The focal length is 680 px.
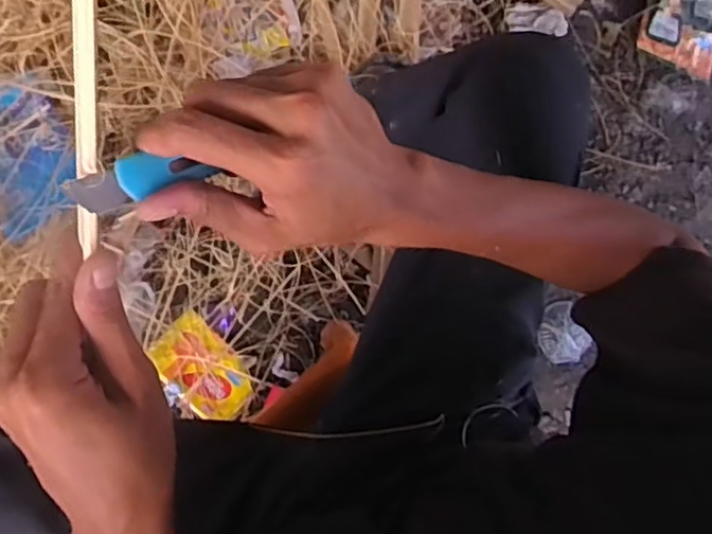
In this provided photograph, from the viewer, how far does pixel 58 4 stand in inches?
35.68

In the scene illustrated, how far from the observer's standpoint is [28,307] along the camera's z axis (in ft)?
1.06

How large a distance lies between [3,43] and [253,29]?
33.1 cm

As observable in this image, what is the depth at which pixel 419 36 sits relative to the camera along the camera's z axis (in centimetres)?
103.6

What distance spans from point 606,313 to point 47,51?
79.1 cm

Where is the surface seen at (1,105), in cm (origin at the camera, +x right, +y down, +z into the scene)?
(-46.1, -21.0, 88.6)

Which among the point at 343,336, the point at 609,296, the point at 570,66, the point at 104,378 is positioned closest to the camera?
the point at 104,378

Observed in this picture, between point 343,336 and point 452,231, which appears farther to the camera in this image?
point 343,336

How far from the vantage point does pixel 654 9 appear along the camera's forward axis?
41.86 inches

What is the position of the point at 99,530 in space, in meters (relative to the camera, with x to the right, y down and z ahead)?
(-0.124, 0.127, 0.330)

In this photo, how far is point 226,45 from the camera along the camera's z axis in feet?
3.15

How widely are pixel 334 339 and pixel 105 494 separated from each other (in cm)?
62.3

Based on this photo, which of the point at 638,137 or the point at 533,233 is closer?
the point at 533,233

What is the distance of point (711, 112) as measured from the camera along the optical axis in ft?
3.50

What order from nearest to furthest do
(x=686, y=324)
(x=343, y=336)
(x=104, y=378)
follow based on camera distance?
1. (x=104, y=378)
2. (x=686, y=324)
3. (x=343, y=336)

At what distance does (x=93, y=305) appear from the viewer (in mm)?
312

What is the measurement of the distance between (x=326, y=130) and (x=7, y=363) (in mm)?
180

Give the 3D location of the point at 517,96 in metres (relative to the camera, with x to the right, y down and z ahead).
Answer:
(0.125, -0.132, 0.530)

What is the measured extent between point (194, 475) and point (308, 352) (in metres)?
0.40

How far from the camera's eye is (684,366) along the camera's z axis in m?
0.38

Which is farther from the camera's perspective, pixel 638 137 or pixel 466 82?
pixel 638 137

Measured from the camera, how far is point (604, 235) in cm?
46.0

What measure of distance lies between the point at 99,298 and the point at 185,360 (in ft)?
2.14
